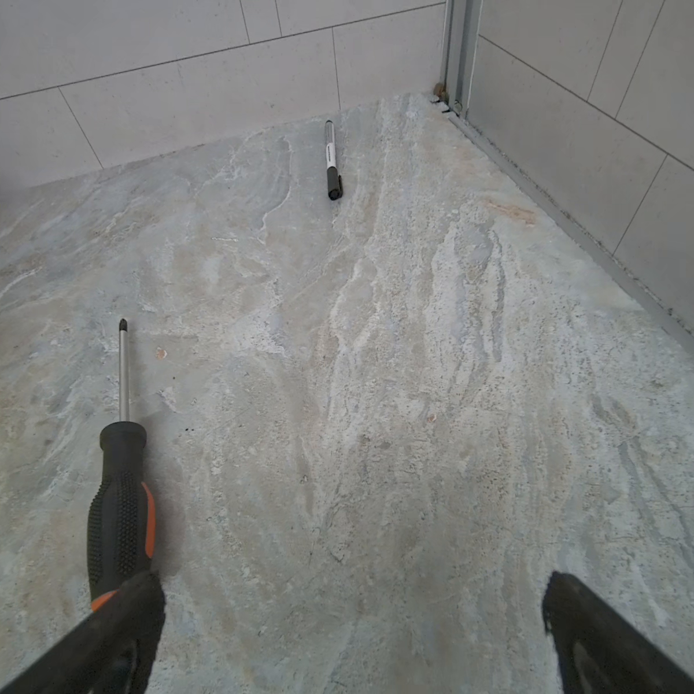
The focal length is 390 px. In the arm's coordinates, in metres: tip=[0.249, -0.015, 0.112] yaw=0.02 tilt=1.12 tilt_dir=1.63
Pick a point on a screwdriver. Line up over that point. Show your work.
Screwdriver: pixel (122, 509)
Where the gripper would land: (382, 624)
Offset right in the image ~ -0.126 m
Offset up in the image ~ 0.044 m
Image right, in the arm's axes = (cos(yaw), sin(yaw)) = (cos(0.02), sin(0.02)) = (1.000, 0.020)
Image up, in the arm's axes = (-sin(yaw), cos(yaw)) = (-0.020, 1.000)
Move = offset right * image right + offset up * image up = -0.126 * (1.000, 0.020) + 0.044 * (-0.020, 1.000) = (-0.127, 0.041) m
Target = tip + move = (0.249, -0.015) + (-0.127, 0.041) = (0.122, 0.026) m
Distance to move = sqrt((-0.127)**2 + 0.041**2) = 0.133 m
Lined up before moving (within 0.02 m)? 0.133 >= 0.02, so no
